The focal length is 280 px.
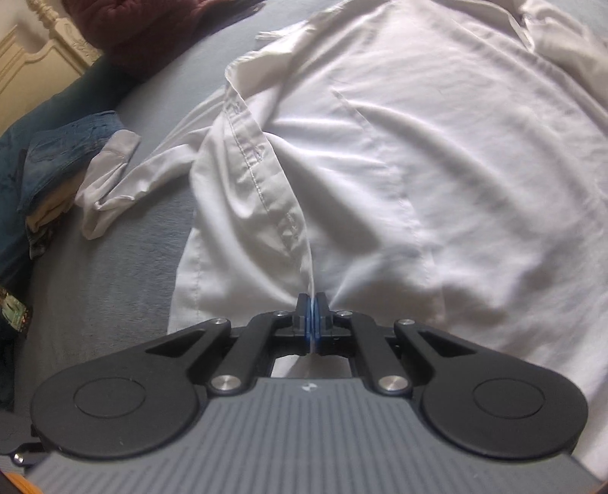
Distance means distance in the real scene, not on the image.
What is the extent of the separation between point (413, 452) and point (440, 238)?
0.445ft

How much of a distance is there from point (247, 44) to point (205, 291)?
503 mm

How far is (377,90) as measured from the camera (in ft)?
0.747

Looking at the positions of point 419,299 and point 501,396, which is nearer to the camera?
point 501,396

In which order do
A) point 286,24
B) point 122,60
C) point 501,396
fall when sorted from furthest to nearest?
point 122,60, point 286,24, point 501,396

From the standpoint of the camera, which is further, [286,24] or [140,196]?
[286,24]

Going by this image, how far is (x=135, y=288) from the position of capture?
0.252 metres

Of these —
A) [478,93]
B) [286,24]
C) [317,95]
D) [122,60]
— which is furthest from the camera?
[122,60]

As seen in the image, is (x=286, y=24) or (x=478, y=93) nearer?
(x=478, y=93)

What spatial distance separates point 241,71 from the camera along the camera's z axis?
28.0 centimetres

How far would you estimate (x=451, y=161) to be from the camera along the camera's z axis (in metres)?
0.171

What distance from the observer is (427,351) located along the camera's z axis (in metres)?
0.071

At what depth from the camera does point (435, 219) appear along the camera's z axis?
0.524ft

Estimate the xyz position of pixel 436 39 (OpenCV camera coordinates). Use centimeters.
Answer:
(14.1, -23.2, 23.1)

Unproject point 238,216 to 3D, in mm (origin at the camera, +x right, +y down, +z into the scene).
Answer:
(-51, -21, 193)

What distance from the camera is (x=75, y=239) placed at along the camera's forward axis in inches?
15.41

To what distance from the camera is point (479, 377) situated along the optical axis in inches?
2.15

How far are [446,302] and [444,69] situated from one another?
22.0 centimetres

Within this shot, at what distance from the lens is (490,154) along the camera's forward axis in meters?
0.160

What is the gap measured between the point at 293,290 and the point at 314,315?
4.7 cm

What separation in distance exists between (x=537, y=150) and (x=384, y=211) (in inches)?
4.96

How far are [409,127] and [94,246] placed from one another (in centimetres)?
44.0

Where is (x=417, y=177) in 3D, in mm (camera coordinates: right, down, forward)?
(72, -46, 176)
